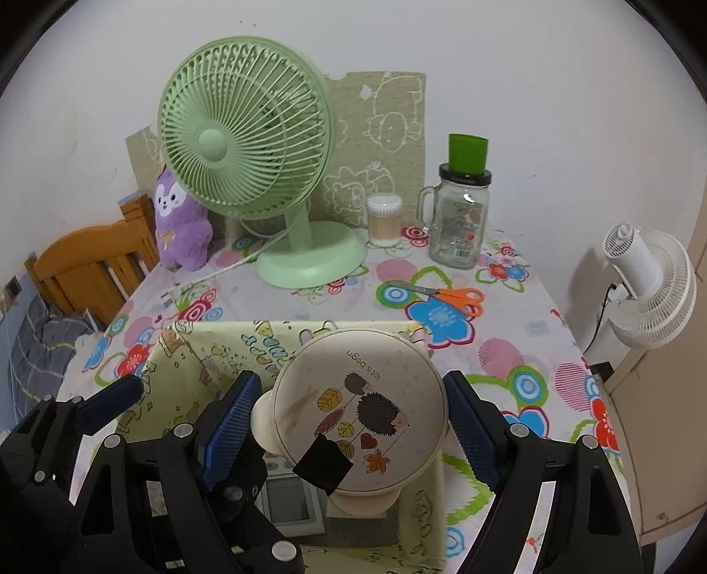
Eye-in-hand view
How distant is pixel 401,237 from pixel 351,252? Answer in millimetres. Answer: about 110 millimeters
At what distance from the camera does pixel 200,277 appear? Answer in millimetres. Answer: about 418 millimeters
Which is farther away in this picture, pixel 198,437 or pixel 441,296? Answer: pixel 441,296
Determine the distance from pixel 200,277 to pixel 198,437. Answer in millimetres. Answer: about 418 millimeters
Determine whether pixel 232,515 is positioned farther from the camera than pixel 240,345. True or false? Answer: false
